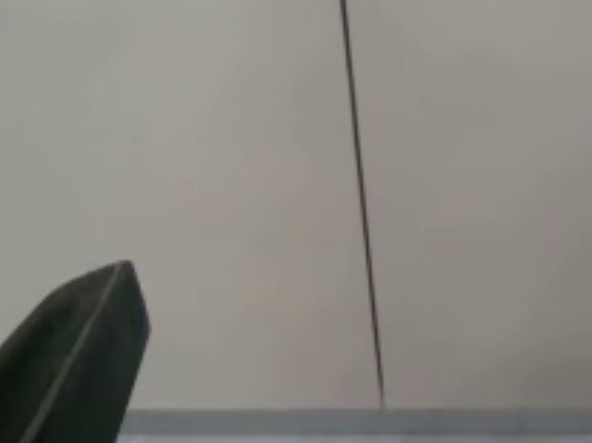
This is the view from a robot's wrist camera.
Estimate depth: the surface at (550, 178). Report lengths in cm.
55 centimeters.
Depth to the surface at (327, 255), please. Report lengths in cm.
61 centimeters.
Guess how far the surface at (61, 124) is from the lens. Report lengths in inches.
22 inches.
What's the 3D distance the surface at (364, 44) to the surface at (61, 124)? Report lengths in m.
0.18 meters.
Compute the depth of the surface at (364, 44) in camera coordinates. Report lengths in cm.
50 centimeters.
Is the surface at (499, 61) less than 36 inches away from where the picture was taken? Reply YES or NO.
YES.
